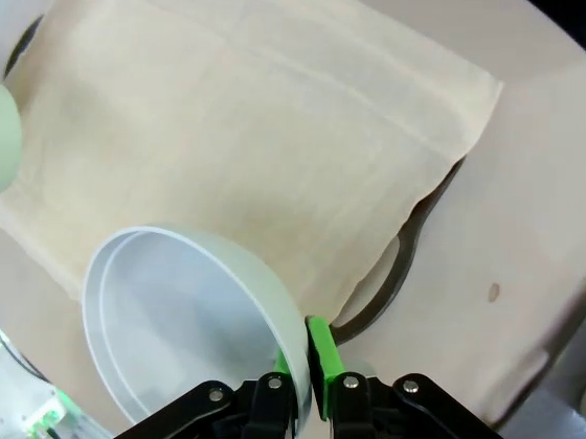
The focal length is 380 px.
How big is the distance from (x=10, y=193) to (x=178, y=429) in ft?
1.17

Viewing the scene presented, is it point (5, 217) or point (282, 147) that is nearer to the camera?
point (282, 147)

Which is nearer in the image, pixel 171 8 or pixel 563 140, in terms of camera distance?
pixel 563 140

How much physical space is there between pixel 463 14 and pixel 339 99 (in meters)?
0.14

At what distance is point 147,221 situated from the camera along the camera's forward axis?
1.001 feet

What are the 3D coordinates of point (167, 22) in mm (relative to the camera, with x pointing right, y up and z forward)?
(-110, 174, 292)

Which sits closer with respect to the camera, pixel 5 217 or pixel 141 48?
pixel 141 48

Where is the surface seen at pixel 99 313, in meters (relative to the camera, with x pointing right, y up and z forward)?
(-0.090, -0.042, 0.157)

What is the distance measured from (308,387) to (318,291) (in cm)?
17.0

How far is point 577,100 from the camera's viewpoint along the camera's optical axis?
0.849ft

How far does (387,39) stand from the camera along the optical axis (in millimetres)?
277

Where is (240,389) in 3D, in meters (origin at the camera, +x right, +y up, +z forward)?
(-0.016, -0.050, 0.103)

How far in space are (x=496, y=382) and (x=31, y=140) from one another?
0.50m

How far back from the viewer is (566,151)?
26.4 centimetres

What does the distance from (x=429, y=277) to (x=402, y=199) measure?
0.229 feet

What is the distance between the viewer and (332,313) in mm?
284

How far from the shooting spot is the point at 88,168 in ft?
1.01

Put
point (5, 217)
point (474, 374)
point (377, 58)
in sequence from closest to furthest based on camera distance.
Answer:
point (377, 58)
point (474, 374)
point (5, 217)

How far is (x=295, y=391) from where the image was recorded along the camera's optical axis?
0.345 ft

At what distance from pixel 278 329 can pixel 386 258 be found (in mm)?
191

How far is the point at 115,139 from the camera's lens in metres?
0.30

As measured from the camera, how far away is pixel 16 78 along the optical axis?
0.29m

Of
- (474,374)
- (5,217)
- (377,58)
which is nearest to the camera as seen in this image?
(377,58)
